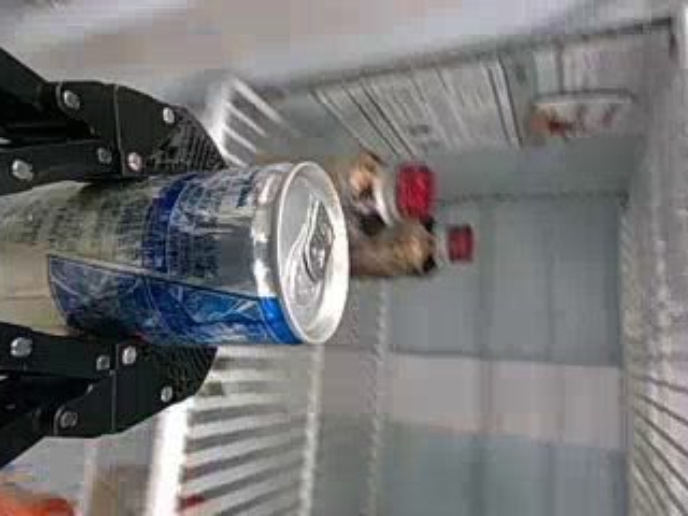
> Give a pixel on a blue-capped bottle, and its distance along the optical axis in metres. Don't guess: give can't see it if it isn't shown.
can't see it
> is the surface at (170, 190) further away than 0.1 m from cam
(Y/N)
Y
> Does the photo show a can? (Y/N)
Y
